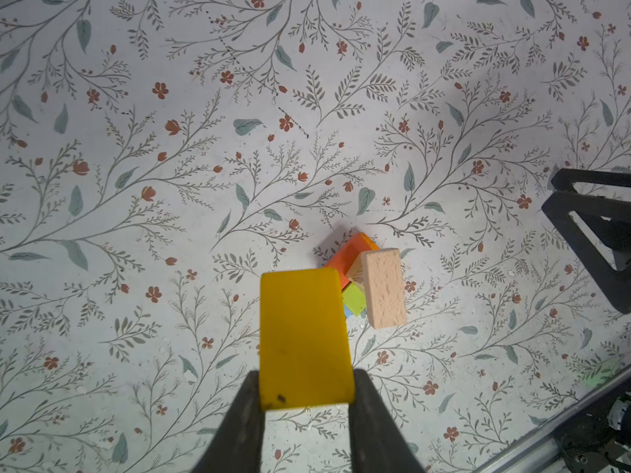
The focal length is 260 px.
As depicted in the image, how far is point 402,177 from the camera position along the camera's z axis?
0.327m

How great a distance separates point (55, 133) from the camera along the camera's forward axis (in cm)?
27.9

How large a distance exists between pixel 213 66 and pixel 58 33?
0.164 metres

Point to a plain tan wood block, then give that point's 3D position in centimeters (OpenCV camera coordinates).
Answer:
(383, 289), at (5.5, 4.1, 22.1)

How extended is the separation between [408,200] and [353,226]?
0.075 meters

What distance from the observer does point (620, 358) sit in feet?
1.214

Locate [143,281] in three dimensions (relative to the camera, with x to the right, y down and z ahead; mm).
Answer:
(-193, 47, 294)

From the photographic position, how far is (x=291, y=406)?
7.8 centimetres

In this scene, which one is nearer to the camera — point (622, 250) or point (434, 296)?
point (622, 250)

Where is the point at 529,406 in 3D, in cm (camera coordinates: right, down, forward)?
(27.9, 20.7, 35.6)

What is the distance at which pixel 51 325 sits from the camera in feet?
0.929

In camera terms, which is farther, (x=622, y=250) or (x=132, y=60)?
(x=132, y=60)

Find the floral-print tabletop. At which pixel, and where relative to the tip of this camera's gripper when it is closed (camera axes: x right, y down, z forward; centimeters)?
(117, 205), offset (-21.6, -8.2, 19.4)

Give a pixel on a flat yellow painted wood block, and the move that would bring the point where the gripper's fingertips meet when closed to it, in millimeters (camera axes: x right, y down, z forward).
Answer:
[303,327], offset (-1, -22, -6)

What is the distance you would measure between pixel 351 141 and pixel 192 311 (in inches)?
10.31

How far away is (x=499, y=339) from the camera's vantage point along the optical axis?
1.143 feet

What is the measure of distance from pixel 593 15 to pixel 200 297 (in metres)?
0.594

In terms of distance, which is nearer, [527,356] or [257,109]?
[257,109]

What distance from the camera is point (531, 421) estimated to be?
1.170 feet

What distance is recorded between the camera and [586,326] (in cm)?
36.2
